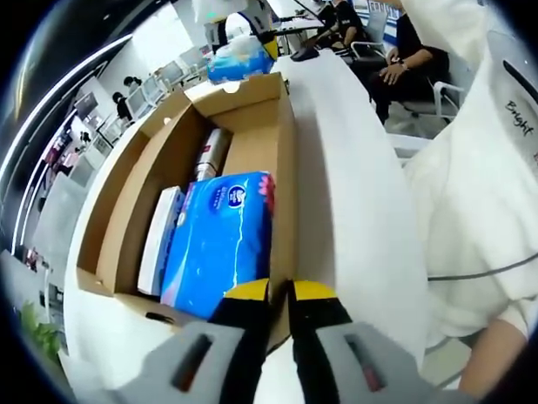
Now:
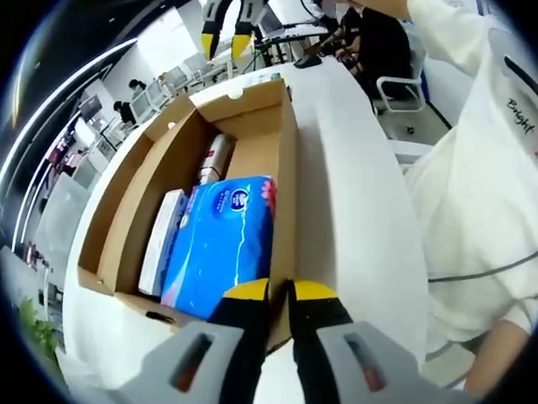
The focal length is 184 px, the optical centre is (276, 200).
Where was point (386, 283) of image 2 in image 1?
[386, 279]
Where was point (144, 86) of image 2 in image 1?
[139, 82]
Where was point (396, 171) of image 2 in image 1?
[395, 166]
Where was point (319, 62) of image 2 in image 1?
[317, 54]
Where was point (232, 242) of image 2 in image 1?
[229, 240]
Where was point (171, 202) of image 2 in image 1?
[167, 199]
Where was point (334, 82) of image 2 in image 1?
[332, 75]
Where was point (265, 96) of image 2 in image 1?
[261, 89]
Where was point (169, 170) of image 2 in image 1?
[165, 166]
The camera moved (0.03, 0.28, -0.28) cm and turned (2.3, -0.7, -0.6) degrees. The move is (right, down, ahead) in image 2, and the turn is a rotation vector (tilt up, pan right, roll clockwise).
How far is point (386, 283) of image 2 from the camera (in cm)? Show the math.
Match in image 1: (386, 279)
Lens distortion: too large to triangulate
Estimated depth ~ 13.8 cm
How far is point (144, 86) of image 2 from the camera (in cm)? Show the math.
Match in image 1: (139, 82)
Lens distortion: too large to triangulate
Estimated depth ~ 218.7 cm
